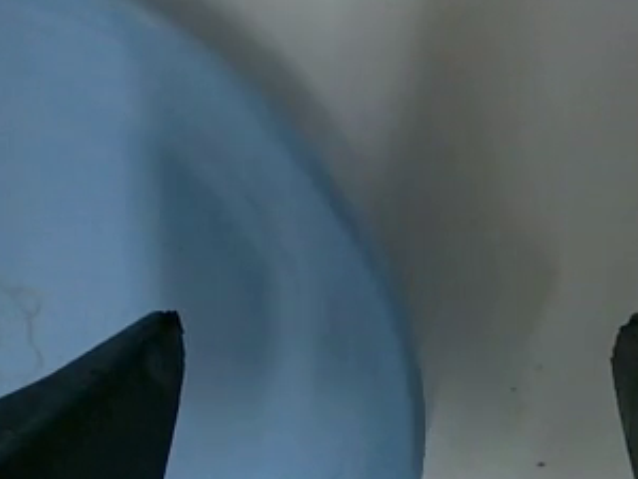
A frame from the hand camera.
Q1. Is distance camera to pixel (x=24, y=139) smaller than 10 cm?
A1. nope

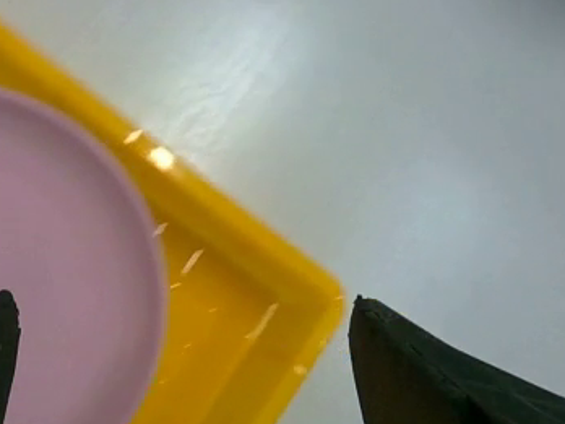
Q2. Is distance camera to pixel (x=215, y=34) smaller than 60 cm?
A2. yep

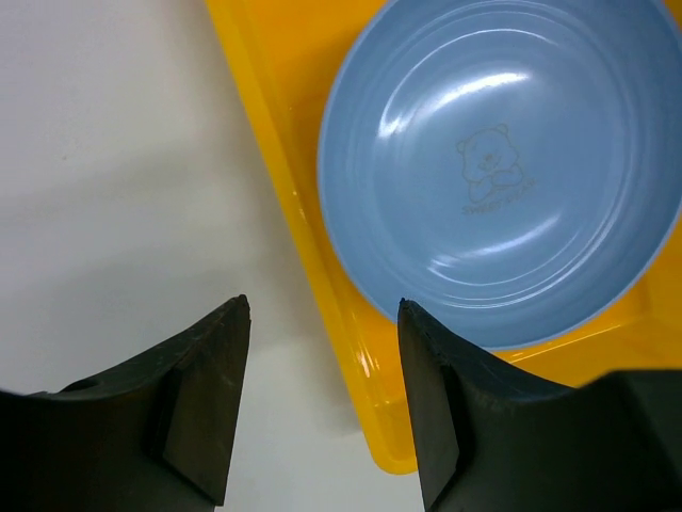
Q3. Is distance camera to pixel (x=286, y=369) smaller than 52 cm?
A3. yep

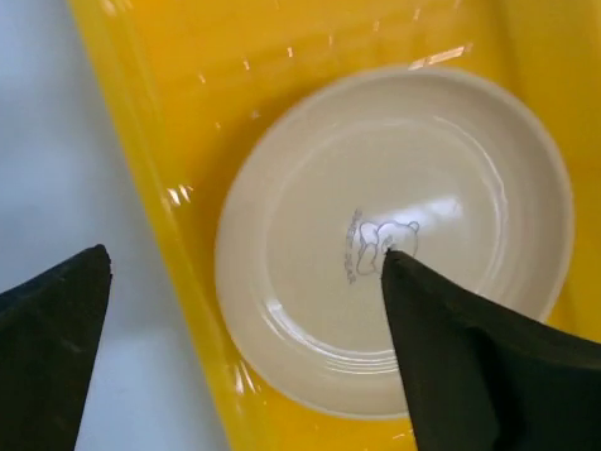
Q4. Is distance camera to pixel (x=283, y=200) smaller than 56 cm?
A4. yep

